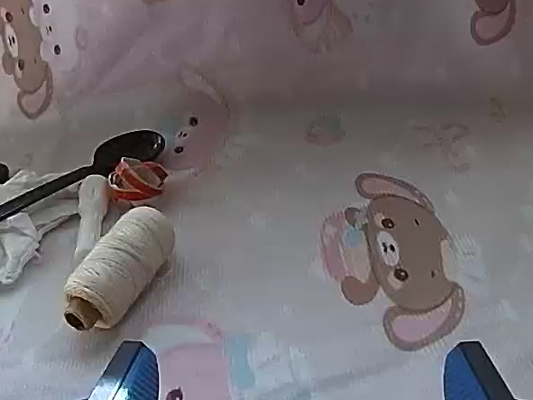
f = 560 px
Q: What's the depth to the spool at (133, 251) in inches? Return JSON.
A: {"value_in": 7.6}
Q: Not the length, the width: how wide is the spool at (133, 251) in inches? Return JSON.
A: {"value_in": 0.9}
